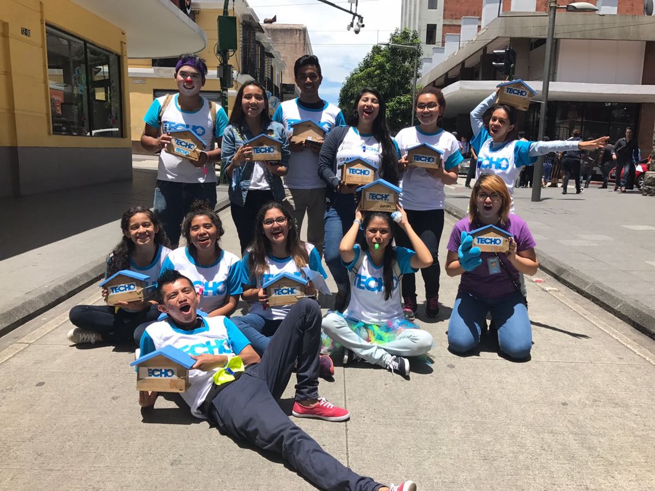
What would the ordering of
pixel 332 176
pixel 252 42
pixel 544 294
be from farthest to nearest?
pixel 252 42, pixel 544 294, pixel 332 176

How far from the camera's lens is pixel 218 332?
311 centimetres

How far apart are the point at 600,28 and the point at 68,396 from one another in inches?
976

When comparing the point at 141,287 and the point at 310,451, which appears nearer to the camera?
the point at 310,451

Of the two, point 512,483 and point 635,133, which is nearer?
point 512,483

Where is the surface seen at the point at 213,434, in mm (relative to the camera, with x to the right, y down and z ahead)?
(-614, 1020, 2850)

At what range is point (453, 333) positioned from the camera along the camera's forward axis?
403 cm

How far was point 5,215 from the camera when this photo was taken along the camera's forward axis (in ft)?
27.5

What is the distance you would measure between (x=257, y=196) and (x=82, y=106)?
10399 millimetres

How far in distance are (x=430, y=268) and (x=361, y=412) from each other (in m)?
1.94

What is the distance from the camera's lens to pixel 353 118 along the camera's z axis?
4457 mm

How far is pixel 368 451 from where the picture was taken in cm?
270

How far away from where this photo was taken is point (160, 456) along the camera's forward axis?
2.62m

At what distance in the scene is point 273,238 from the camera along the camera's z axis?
383 centimetres

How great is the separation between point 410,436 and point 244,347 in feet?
3.49

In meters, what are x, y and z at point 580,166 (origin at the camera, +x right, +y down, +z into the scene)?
(7.90, -2.46, 16.50)

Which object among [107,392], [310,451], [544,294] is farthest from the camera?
[544,294]

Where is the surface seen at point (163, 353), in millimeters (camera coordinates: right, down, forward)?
(-838, 550, 2697)

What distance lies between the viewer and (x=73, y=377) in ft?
11.6

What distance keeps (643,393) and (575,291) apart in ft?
8.49

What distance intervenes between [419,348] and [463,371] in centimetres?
38

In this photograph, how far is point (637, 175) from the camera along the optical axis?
18422mm

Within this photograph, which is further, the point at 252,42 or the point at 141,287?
the point at 252,42
